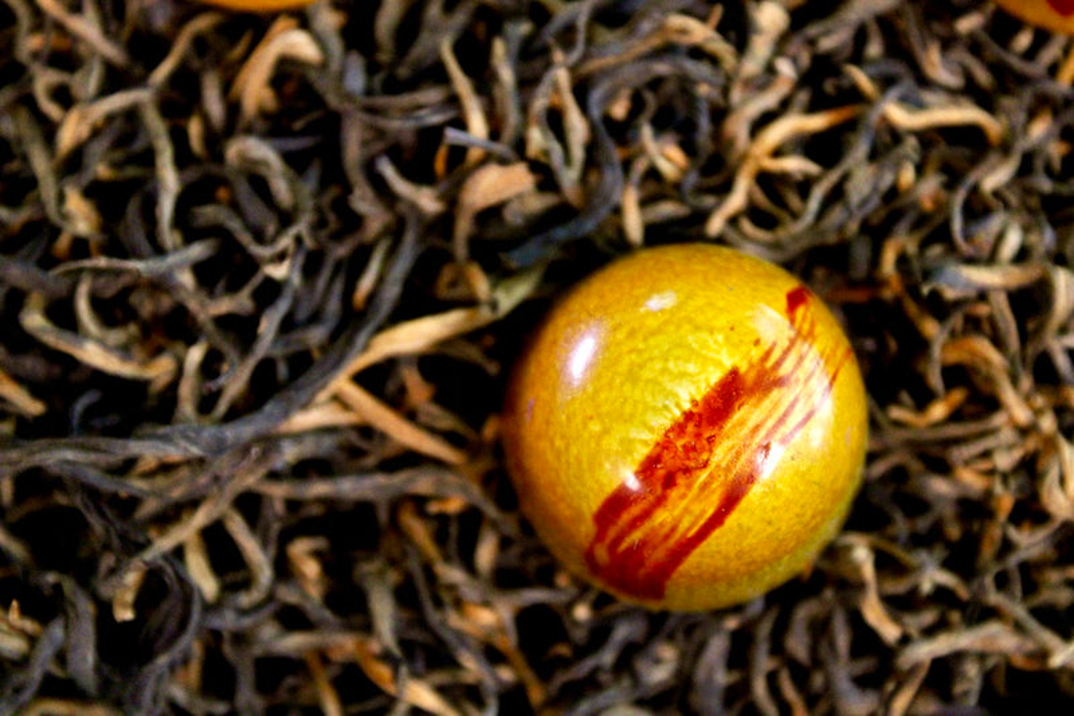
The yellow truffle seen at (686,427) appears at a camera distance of 11.1 centimetres.
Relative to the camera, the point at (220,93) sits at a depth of 12.8 centimetres.
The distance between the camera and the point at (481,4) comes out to 13.0 centimetres.
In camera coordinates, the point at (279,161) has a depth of 12.6 centimetres.
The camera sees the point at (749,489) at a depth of 11.2 centimetres.
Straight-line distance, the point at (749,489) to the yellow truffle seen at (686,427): 0.7 centimetres.
